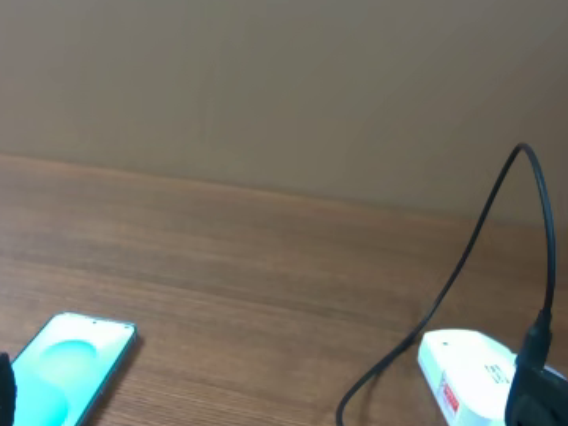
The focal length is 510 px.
Give me the depth of the phone. Round it. Say it as you would aloud. Answer: Thirty-four centimetres
Is the phone on the left or right of the gripper as seen in the photo? Answer: Left
